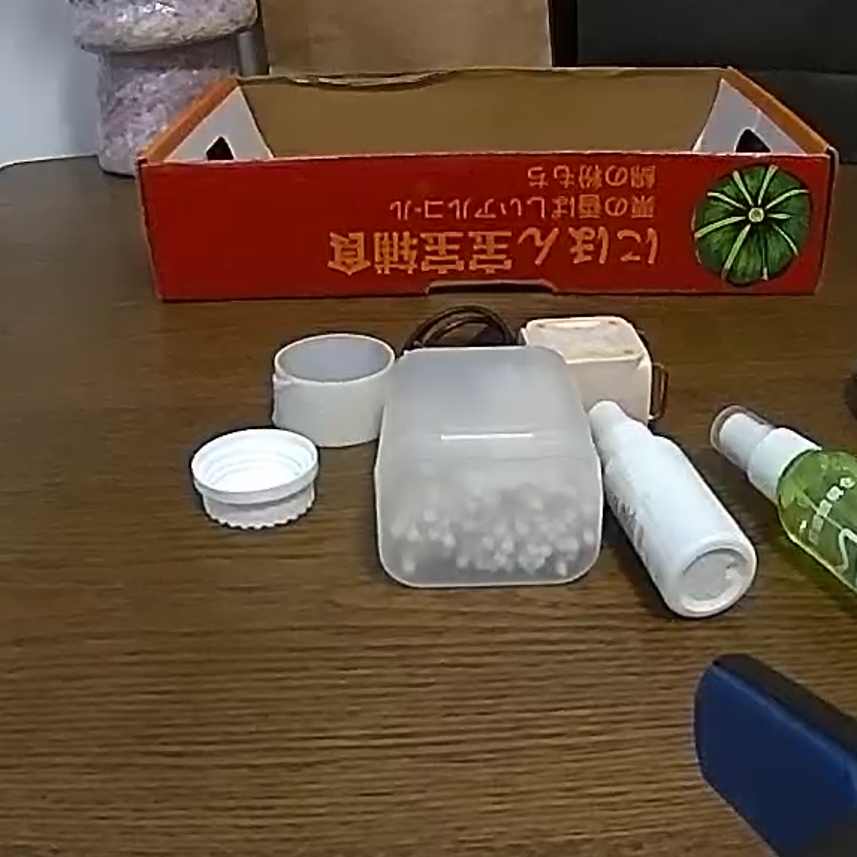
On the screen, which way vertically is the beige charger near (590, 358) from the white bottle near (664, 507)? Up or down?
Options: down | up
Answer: up
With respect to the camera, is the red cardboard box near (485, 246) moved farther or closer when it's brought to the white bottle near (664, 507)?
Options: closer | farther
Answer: closer
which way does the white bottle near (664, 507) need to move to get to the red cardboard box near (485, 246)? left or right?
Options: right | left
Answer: left
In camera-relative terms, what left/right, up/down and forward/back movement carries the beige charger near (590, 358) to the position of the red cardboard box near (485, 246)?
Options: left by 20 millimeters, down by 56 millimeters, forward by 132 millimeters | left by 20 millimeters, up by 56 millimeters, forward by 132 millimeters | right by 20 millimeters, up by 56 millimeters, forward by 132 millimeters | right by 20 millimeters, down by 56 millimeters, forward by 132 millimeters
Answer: left by 20 millimeters, up by 56 millimeters, forward by 132 millimeters
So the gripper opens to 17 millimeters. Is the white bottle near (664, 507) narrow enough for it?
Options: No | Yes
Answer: No
